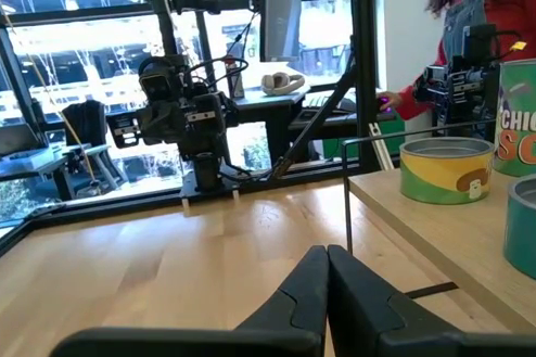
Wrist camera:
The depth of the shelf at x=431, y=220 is 8.6 in.
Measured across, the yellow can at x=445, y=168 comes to 2.3 in.
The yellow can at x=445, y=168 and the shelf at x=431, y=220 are 1.5 in apart.
